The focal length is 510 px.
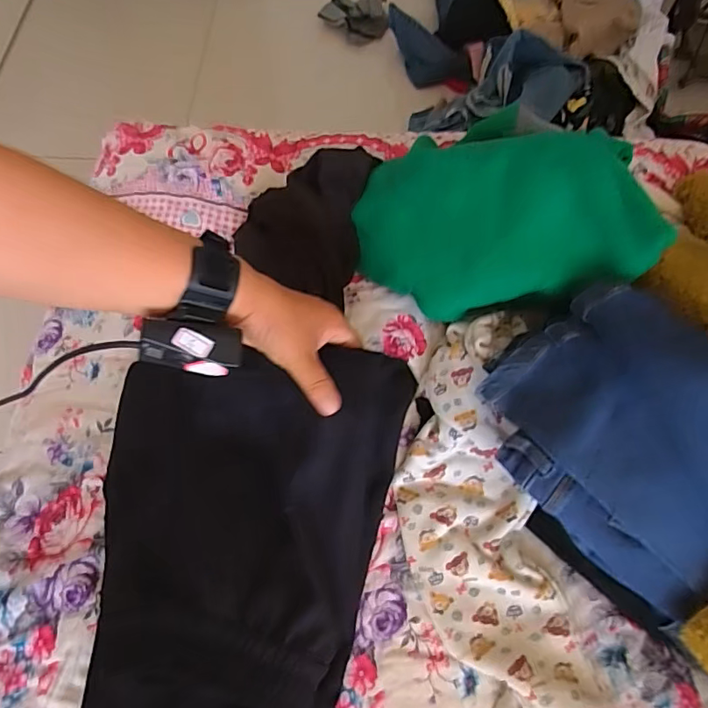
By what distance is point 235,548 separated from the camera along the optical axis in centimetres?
43.1

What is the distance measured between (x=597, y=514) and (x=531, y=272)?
0.775 feet

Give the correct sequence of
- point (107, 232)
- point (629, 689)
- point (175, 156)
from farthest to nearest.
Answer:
point (175, 156), point (629, 689), point (107, 232)

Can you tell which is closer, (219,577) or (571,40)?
(219,577)

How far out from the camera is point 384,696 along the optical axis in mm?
438

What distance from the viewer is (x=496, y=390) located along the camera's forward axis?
479mm

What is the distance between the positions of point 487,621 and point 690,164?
64.5cm

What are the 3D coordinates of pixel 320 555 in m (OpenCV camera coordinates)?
(-0.027, 0.164, 0.413)

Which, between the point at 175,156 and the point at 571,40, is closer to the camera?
the point at 175,156

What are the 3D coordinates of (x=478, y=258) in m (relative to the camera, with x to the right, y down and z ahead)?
(0.131, -0.101, 0.537)

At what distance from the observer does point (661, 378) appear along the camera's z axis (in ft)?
1.35

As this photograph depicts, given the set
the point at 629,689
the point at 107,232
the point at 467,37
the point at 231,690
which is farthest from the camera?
the point at 467,37

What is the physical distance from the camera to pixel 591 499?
1.364 feet

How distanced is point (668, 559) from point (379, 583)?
9.56 inches

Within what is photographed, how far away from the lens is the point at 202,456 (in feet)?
1.56

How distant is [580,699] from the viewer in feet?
1.41

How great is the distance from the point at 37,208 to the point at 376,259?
0.37m

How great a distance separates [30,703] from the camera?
1.413 feet

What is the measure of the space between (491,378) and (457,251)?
0.15 m

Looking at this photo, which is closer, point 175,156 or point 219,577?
point 219,577

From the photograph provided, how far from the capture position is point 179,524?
1.487 feet

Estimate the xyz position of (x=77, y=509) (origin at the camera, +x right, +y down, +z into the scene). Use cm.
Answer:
(-27.3, 15.4, 50.4)
